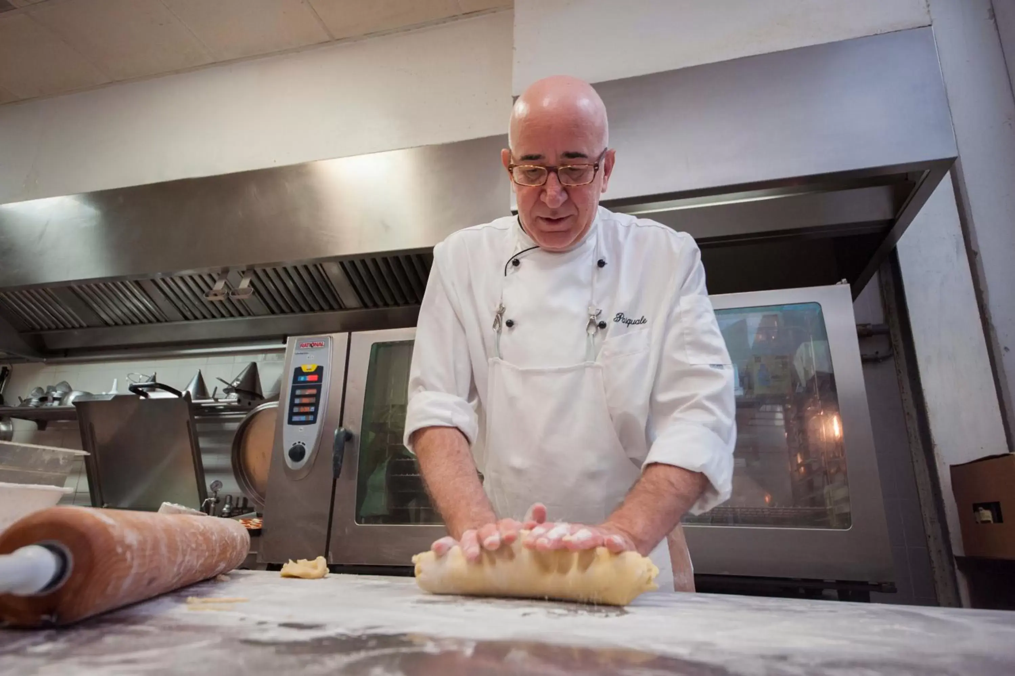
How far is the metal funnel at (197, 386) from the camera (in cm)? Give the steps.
Opposite edges: (198, 369), (208, 398)
True size ≈ 14.0 cm
Size in pixels = √((208 - 198)² + (398 - 369)²) = 31 px
Focal length ≈ 580 px
Distance = focal length × true size / size in pixels = 580 × 14.0 / 31 = 261.9 cm
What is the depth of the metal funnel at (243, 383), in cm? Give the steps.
Opposite edges: (223, 389), (262, 389)
True size ≈ 17.2 cm
Size in pixels = 262 - 223 = 39 px
Distance = focal length × true size / size in pixels = 580 × 17.2 / 39 = 255.8 cm
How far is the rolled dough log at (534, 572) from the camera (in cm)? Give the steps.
Opposite edges: (411, 558), (658, 574)
True size ≈ 32.0 cm
Size in pixels = √((658 - 411)² + (574 - 558)²) = 248 px
Distance = focal length × true size / size in pixels = 580 × 32.0 / 248 = 74.8 cm
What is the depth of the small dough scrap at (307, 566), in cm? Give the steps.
Opposite edges: (280, 571), (327, 566)
True size ≈ 8.8 cm
Size in pixels = √((327 - 280)² + (571 - 566)²) = 47 px
Distance = focal length × true size / size in pixels = 580 × 8.8 / 47 = 108.6 cm
